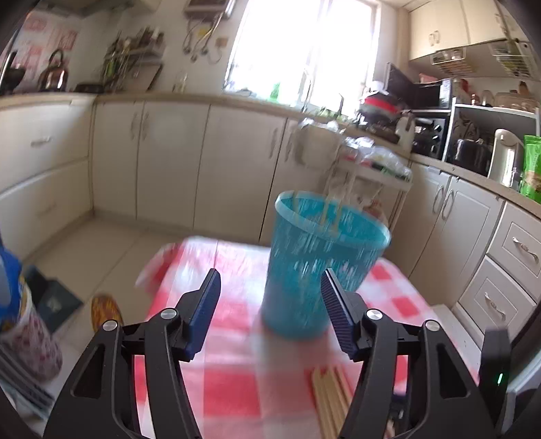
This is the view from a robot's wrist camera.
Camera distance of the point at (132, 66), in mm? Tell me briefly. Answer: From the viewpoint of this photo, the point at (132, 66) is 997 millimetres away.
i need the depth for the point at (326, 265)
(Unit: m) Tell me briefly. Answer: The camera sees the point at (326, 265) at a depth of 0.182 metres.
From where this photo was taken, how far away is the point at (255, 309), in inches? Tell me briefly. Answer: The point at (255, 309) is at a depth of 11.0 inches.
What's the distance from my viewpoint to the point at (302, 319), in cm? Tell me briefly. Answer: Measured from the camera, the point at (302, 319) is 21.8 centimetres away.
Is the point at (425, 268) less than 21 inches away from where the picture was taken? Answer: No.
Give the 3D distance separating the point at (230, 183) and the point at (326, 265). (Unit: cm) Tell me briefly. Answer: distance from the point at (230, 183) to the point at (326, 265) is roughly 91.1 centimetres
